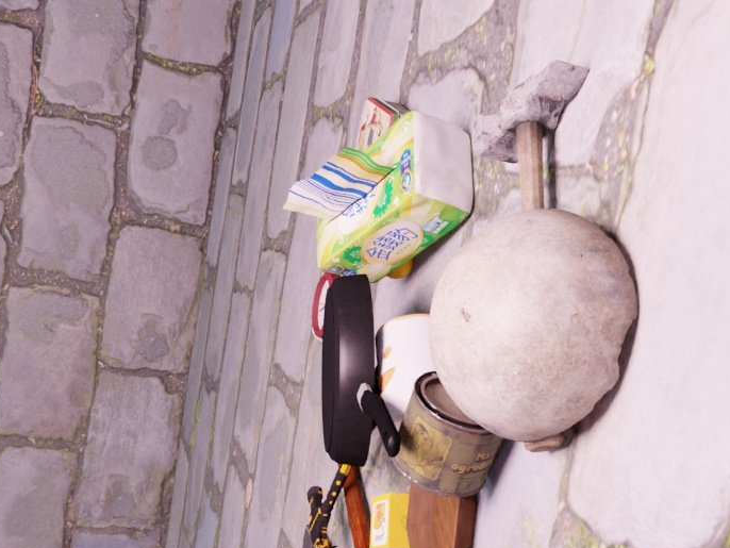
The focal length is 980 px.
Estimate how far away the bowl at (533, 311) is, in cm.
72.7
